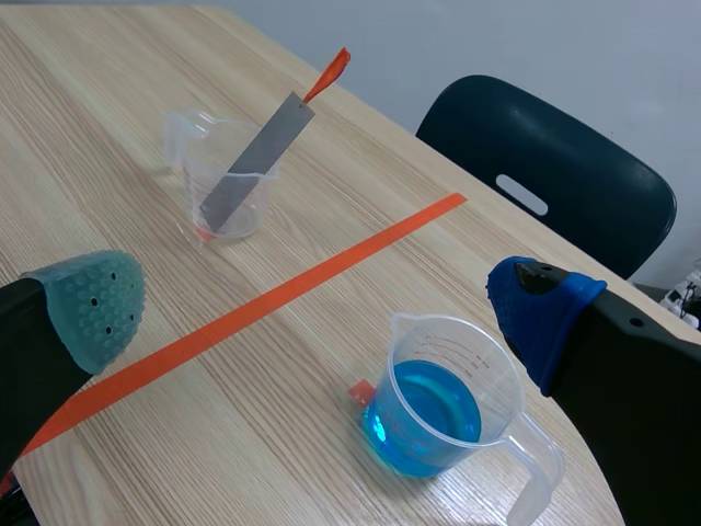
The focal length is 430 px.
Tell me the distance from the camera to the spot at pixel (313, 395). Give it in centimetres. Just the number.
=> 33.2
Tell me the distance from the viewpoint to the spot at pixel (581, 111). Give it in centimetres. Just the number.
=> 125.5
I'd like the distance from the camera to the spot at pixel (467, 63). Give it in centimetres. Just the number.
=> 116.8
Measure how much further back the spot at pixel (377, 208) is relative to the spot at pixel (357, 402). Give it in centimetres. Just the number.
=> 18.5
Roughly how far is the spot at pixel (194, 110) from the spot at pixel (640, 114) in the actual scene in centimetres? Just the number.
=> 125.8
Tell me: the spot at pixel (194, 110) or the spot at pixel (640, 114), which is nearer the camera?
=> spot at pixel (194, 110)
